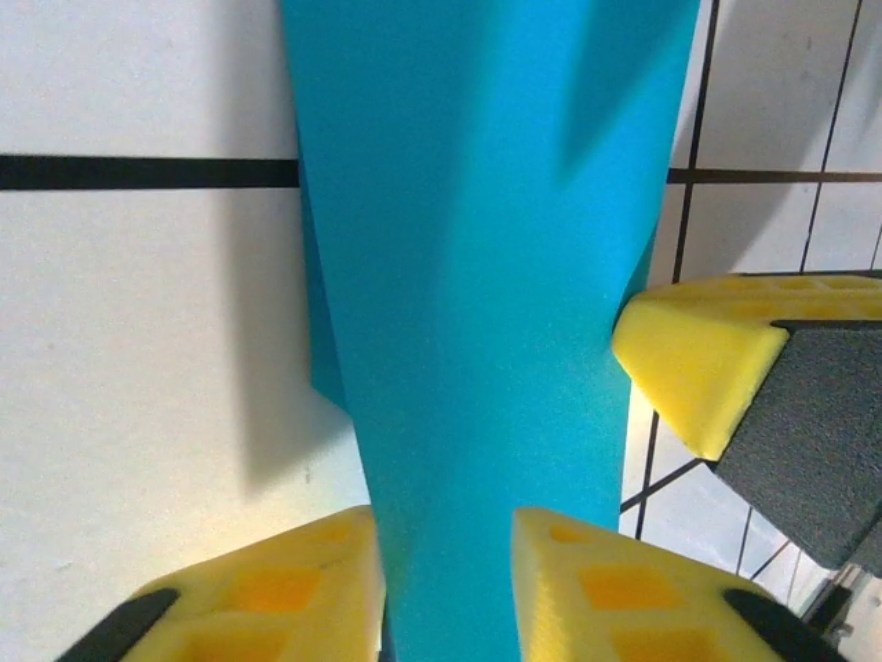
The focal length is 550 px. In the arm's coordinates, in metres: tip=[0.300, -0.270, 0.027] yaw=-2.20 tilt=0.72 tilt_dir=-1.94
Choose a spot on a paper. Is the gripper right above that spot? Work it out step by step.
Paper: at (483, 276)
Going straight down, the gripper lands at: (397, 496)
Error right in the picture ≈ 0.022 m
Error up in the picture ≈ 0.039 m
Picture right, in the arm's axes = (cos(yaw), sin(yaw)) = (cos(-2.20), sin(-2.20)) = (-0.589, -0.808)
Picture up, in the arm's axes = (-sin(yaw), cos(yaw)) = (0.808, -0.589)
Move = error right × picture right + error up × picture up = 0.022 × (-0.589, -0.808) + 0.039 × (0.808, -0.589) = (0.019, -0.041) m
Goal = tip + move = (0.300, -0.270) + (0.019, -0.041) = (0.319, -0.311) m
Length of the move = √(0.019² + (-0.041)²) = 0.045 m
Lined up (within 0.02 m)? 0.045 ≥ 0.02, so no
